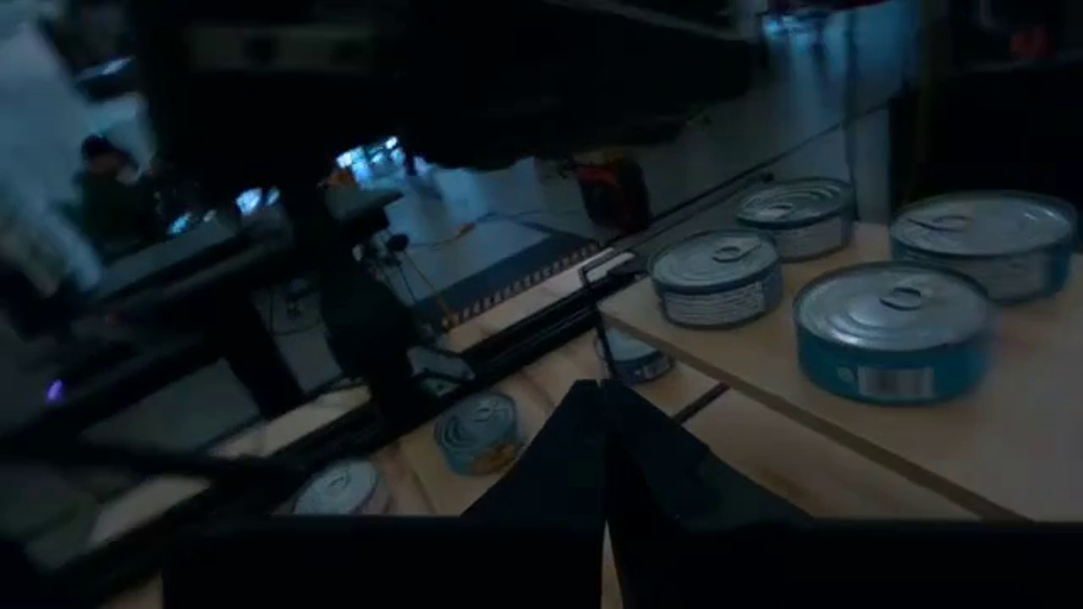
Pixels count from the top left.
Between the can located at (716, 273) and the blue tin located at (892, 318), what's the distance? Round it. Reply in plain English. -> approx 0.11 m
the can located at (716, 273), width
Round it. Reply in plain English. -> 0.08 m, roughly.
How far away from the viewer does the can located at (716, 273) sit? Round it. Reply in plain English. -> The can located at (716, 273) sits about 0.35 m away.
